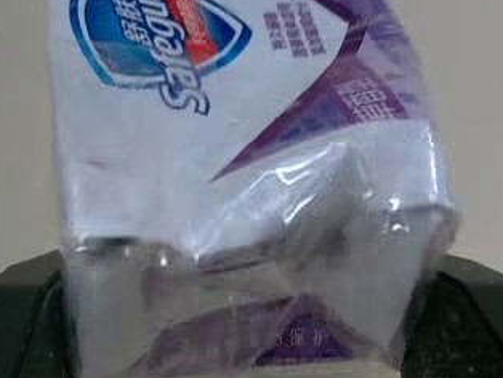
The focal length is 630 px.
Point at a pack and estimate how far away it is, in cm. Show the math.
Pixel: (231, 108)
Edge pixels: (55, 123), (426, 92)
Span in pixels = sqrt((426 - 55)^2 + (123 - 92)^2) = 372 px
Physical span: about 5.3 cm
Depth = focal length * physical span / span in pixels = 630 * 5.3 / 372 = 9.0 cm
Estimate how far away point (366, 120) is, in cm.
8.4
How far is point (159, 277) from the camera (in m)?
0.076
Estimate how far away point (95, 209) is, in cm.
7.6
